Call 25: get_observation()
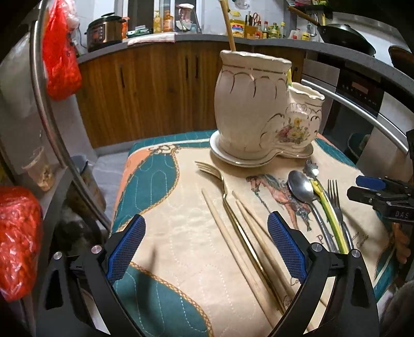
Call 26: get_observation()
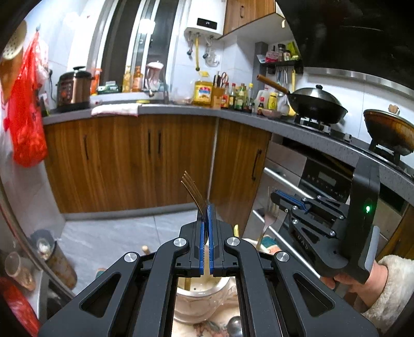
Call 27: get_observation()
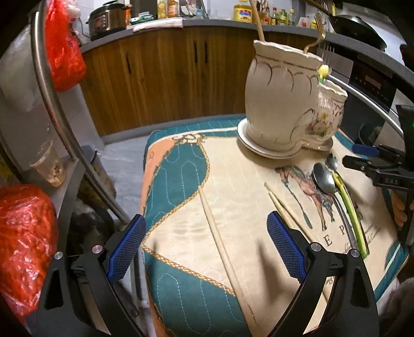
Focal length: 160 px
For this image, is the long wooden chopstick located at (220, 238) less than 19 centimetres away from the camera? yes
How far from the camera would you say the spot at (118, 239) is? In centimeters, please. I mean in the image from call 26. Somewhere near 85.7 centimetres.
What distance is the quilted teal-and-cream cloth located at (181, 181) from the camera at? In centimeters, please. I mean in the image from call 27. I'd estimate 18.7 centimetres.
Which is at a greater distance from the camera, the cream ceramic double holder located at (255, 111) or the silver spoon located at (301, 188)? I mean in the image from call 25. That's the silver spoon.
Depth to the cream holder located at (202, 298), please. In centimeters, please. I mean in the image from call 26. Maybe 13.5 centimetres.
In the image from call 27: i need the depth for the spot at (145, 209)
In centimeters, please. I'd say 17.0 centimetres.
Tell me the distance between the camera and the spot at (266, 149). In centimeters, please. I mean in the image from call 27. 20.0 centimetres from the camera.
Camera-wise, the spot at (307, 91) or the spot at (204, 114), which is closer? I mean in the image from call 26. The spot at (307, 91).
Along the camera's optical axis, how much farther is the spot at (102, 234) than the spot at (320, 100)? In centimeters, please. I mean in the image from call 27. I'd say 31.4 centimetres.
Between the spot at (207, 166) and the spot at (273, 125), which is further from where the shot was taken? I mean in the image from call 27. The spot at (207, 166) is further away.
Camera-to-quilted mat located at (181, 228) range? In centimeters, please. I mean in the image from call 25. Looks like 15.3 centimetres.
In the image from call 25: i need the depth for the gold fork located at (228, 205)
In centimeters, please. Around 17.5 centimetres.
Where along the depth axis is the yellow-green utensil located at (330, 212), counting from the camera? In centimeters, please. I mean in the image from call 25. I'd say 15.6 centimetres.
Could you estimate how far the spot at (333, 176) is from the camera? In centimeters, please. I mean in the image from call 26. Maybe 37.6 centimetres.
